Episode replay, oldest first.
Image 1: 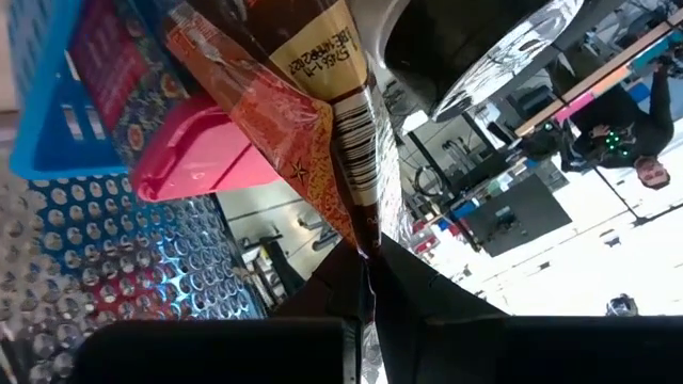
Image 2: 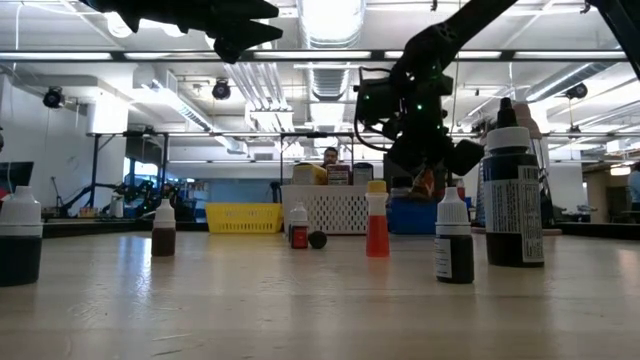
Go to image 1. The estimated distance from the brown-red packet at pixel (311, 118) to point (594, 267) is 3.72 metres.
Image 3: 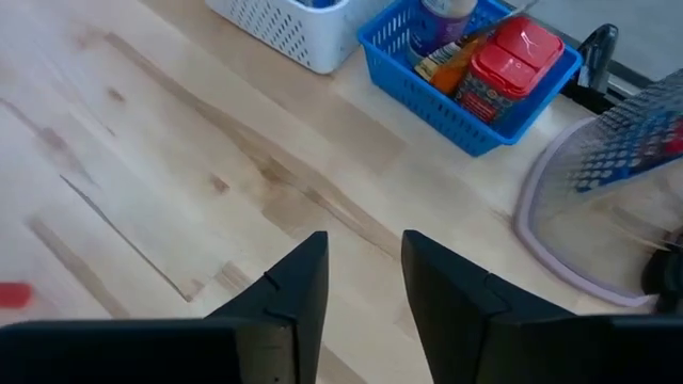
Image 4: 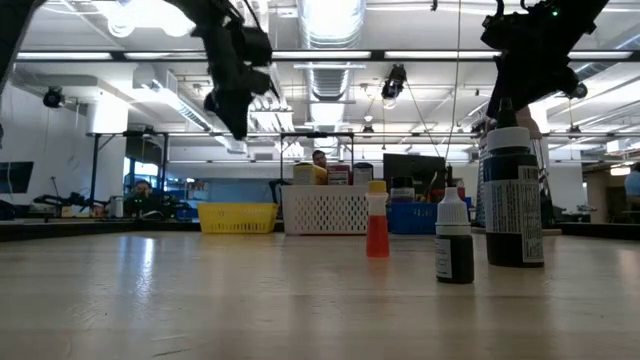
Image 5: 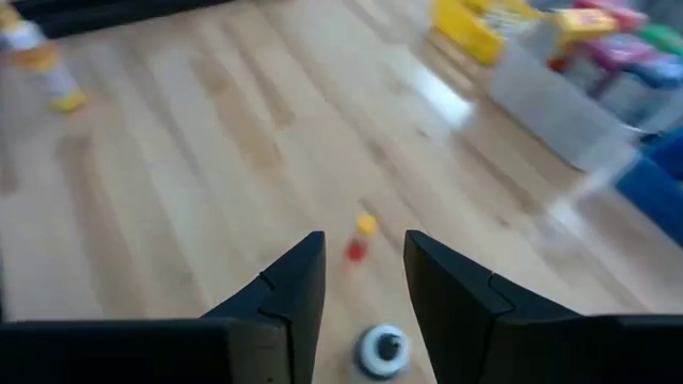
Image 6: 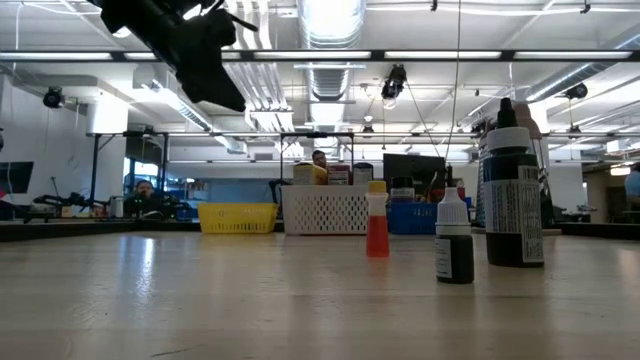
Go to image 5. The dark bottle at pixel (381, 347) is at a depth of 0.26 metres.
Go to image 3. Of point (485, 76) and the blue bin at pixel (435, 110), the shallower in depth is point (485, 76).
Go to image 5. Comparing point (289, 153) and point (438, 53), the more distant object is point (438, 53).
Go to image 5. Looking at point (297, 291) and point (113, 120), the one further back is point (113, 120).
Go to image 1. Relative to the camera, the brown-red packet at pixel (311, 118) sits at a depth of 0.07 metres.
